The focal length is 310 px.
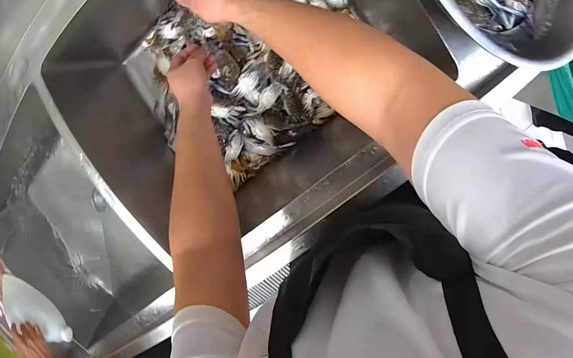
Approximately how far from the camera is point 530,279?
0.121 m

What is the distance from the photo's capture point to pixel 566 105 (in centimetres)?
78.8

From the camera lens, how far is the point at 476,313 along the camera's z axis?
143 mm

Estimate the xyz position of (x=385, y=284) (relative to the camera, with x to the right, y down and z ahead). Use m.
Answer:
(0.075, 0.086, 0.226)

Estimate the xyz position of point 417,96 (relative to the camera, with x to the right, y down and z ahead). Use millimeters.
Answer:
(95, -61, 204)

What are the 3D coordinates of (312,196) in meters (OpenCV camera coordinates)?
(0.041, 0.028, 0.495)

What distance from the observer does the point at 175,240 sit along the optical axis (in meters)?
0.367

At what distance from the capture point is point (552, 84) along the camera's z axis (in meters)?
0.792

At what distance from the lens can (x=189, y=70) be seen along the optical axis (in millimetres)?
456

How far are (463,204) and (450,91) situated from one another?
9.1 centimetres

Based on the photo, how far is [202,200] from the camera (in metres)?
0.382

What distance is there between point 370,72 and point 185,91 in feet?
1.044

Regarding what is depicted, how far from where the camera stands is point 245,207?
793 mm

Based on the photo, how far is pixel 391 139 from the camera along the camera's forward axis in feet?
0.792
